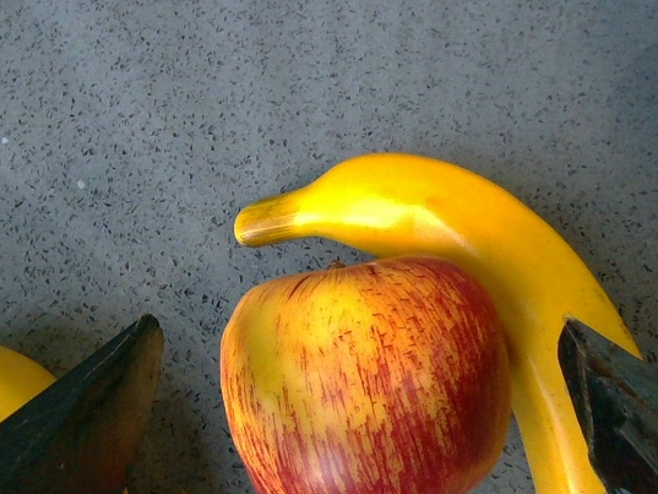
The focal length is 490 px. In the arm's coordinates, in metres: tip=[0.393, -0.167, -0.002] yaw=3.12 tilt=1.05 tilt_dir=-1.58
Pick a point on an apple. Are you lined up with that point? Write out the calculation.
Apple: pixel (365, 370)
Where the gripper would land if it went straight down: (354, 333)
Error right in the picture ~ 0.002 m
Error up in the picture ~ -0.008 m
Picture right, in the arm's axes = (cos(yaw), sin(yaw)) = (cos(3.12), sin(3.12)) = (-1.000, 0.022)
Picture up, in the arm's axes = (-sin(yaw), cos(yaw)) = (-0.022, -1.000)
Move = error right * picture right + error up * picture up = 0.002 * (-1.000, 0.022) + (-0.008) * (-0.022, -1.000) = (-0.002, 0.008) m
Target = tip + move = (0.393, -0.167) + (-0.002, 0.008) = (0.391, -0.159) m
Length of the move = sqrt((-0.002)**2 + 0.008**2) = 0.008 m
Lined up (within 0.02 m)? 0.008 < 0.02, so yes
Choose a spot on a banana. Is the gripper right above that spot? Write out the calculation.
Banana: pixel (379, 204)
Where the gripper would land if it went straight down: (354, 333)
Error right in the picture ~ 0.013 m
Error up in the picture ~ 0.055 m
Picture right, in the arm's axes = (cos(yaw), sin(yaw)) = (cos(3.12), sin(3.12)) = (-1.000, 0.022)
Picture up, in the arm's axes = (-sin(yaw), cos(yaw)) = (-0.022, -1.000)
Move = error right * picture right + error up * picture up = 0.013 * (-1.000, 0.022) + 0.055 * (-0.022, -1.000) = (-0.014, -0.055) m
Target = tip + move = (0.393, -0.167) + (-0.014, -0.055) = (0.379, -0.222) m
Length of the move = sqrt((-0.014)**2 + (-0.055)**2) = 0.057 m
Lined up (within 0.02 m)? 0.057 >= 0.02, so no
